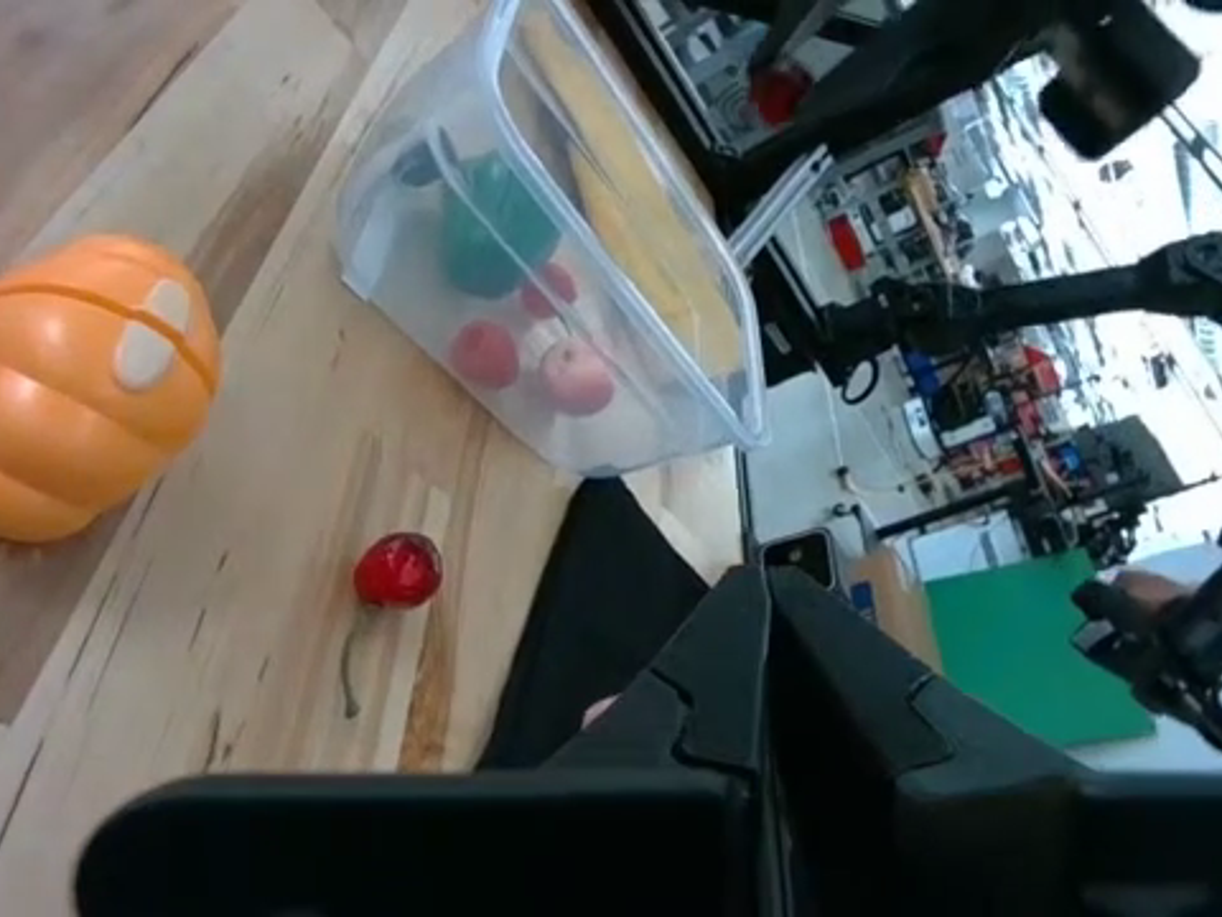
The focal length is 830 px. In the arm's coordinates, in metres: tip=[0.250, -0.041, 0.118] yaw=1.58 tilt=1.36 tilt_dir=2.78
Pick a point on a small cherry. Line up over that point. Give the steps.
Small cherry: pixel (400, 564)
Spot straight below the gripper: (130, 826)
Gap right in the picture ~ 0.027 m
Gap up in the picture ~ 0.077 m
Picture right, in the arm's axes = (cos(yaw), sin(yaw)) = (cos(1.58), sin(1.58)) = (-0.009, 1.000)
Picture up, in the arm's axes = (-sin(yaw), cos(yaw)) = (-1.000, -0.009)
Move = gap right * picture right + gap up * picture up = 0.027 * (-0.009, 1.000) + 0.077 * (-1.000, -0.009) = (-0.077, 0.026) m
Target = tip + move = (0.250, -0.041) + (-0.077, 0.026) = (0.173, -0.015) m
Length of the move = sqrt((-0.077)**2 + 0.026**2) = 0.081 m
Already lined up (within 0.02 m)? 0.081 >= 0.02, so no
